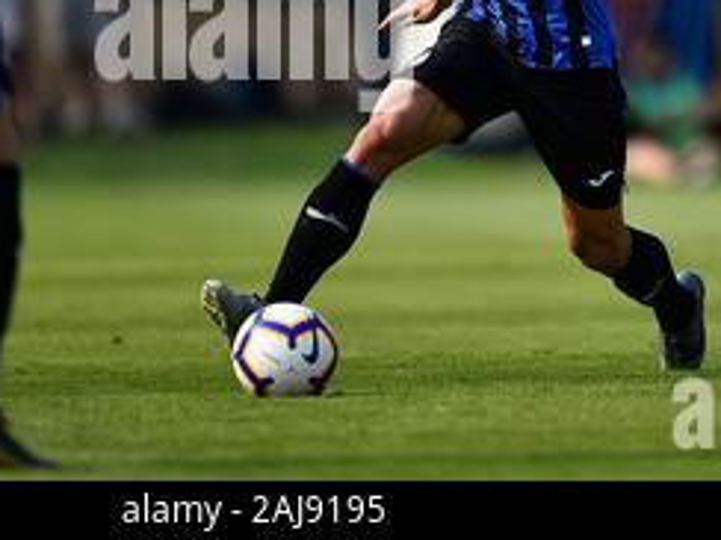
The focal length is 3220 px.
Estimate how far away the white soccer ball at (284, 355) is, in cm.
887.5
